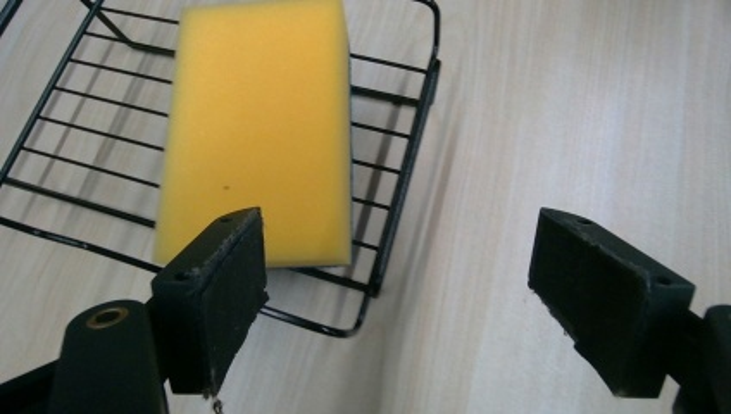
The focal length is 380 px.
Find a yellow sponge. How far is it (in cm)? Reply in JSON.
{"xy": [257, 150], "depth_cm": 14.4}
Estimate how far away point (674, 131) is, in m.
0.196
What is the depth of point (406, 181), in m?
0.154
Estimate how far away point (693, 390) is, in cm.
6.0
